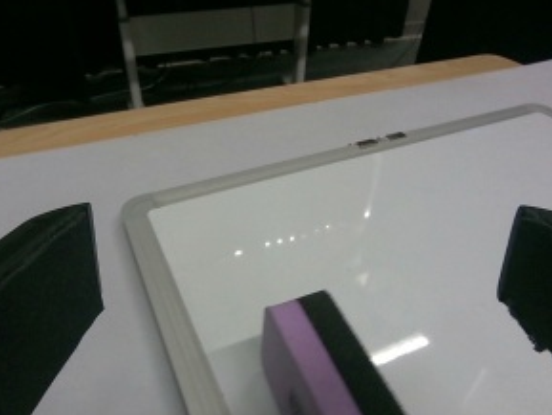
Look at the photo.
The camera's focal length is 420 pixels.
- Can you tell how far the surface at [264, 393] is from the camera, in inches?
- Somewhere near 7.7 in.
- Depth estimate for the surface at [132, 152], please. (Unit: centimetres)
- The surface at [132, 152] sits about 36.4 cm away.
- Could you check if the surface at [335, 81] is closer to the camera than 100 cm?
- Yes
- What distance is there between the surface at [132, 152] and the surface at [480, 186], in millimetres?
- My estimate is 293 mm.
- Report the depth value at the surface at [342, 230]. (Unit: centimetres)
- Maybe 28.6 cm.
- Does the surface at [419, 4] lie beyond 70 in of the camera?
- Yes
